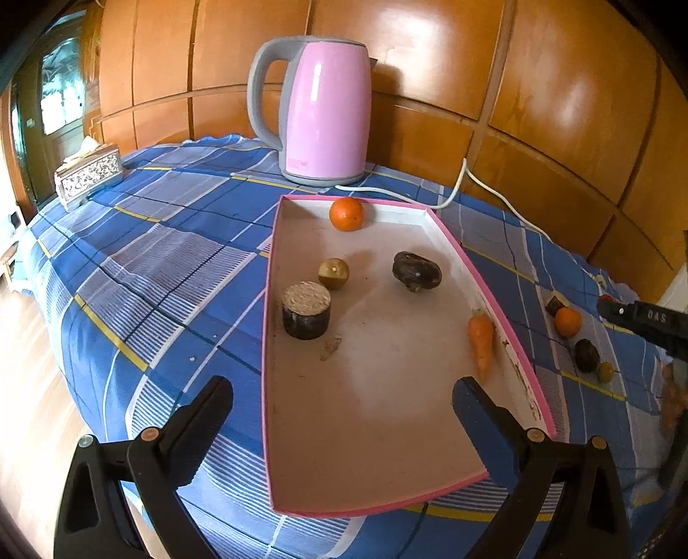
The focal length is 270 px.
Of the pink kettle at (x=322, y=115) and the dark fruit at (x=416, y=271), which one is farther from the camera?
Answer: pink kettle
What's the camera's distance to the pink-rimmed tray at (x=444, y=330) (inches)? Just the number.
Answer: 8.4
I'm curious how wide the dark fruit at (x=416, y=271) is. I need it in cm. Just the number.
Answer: 4.6
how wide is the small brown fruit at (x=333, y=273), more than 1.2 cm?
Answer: yes
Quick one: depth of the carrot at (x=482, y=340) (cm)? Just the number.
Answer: 19.4
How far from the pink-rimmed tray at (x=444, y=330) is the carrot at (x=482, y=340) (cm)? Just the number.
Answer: 3.4
